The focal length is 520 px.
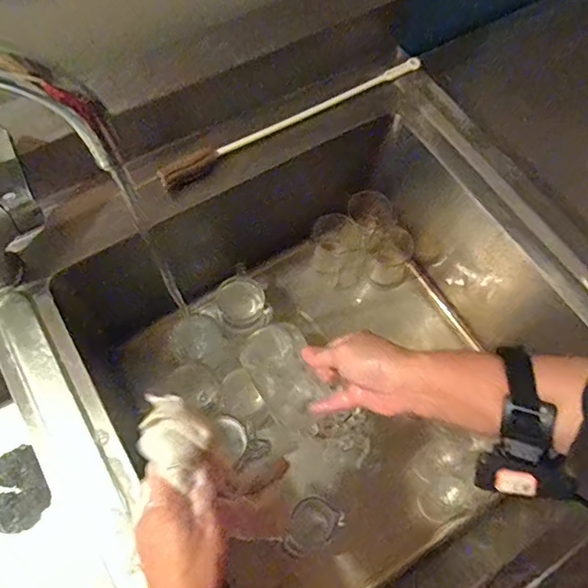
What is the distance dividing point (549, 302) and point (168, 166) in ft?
1.63

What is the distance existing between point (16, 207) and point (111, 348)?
299 mm

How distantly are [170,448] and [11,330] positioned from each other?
0.26 meters

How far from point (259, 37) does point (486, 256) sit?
0.42 meters

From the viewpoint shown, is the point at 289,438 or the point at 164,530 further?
the point at 289,438

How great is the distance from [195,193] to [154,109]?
0.11 meters

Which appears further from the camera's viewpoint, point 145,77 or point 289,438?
point 289,438

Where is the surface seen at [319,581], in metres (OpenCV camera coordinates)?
(0.034, 0.388, 0.698)

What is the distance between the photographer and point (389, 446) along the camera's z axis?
0.76 metres

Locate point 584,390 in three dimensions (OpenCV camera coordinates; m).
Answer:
(0.207, 0.069, 0.368)

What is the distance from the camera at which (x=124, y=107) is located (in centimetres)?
59.2

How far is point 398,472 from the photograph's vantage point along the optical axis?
0.75 metres

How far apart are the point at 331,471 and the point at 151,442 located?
0.41 meters

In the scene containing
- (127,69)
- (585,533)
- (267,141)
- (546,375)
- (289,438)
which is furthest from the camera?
(289,438)

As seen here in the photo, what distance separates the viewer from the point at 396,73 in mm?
734

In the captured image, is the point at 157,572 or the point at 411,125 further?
the point at 411,125

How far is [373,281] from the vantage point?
2.853 ft

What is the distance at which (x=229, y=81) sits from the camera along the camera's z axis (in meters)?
0.68

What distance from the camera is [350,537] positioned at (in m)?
0.72

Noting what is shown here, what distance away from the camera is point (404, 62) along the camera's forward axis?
746 mm

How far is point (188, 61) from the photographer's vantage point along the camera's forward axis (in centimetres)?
63.6

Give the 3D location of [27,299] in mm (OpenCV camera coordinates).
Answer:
(-297, 6, 577)

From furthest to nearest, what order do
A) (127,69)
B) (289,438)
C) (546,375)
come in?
(289,438)
(127,69)
(546,375)
